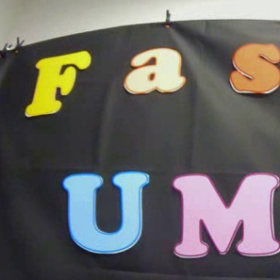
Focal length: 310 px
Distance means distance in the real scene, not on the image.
The distance separating pixel (97, 27) and pixel (214, 63) is roughly 0.81 m.
The distance separating pixel (28, 127) and pixel (86, 252) is roughly 0.64 m.
The distance separating pixel (165, 48) and pixel (275, 50) is roughly 0.46 m.
